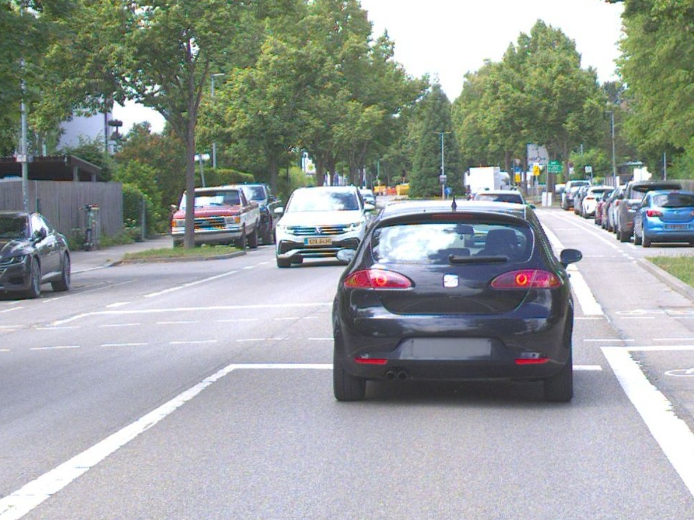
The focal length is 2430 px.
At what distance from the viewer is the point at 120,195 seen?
234ft

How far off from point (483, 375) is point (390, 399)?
5.84 ft

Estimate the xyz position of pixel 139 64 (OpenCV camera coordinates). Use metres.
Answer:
(-5.16, -4.82, 60.64)

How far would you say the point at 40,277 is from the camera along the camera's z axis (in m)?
38.7

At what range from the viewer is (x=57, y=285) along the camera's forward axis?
39.3 m

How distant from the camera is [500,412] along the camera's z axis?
16945 millimetres

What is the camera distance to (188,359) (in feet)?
74.5

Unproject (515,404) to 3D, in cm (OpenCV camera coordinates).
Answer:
(122, 104, 1757)

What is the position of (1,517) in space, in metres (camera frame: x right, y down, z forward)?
(-1.63, 1.21, 11.58)

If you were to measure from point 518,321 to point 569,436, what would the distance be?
3.93ft

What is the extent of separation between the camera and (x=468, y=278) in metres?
16.5

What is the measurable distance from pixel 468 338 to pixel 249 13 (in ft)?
154

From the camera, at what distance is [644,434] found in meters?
15.5

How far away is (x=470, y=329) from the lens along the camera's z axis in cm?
1632

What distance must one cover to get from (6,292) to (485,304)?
23282 millimetres

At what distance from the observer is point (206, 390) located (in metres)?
18.9

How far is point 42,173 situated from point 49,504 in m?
60.7
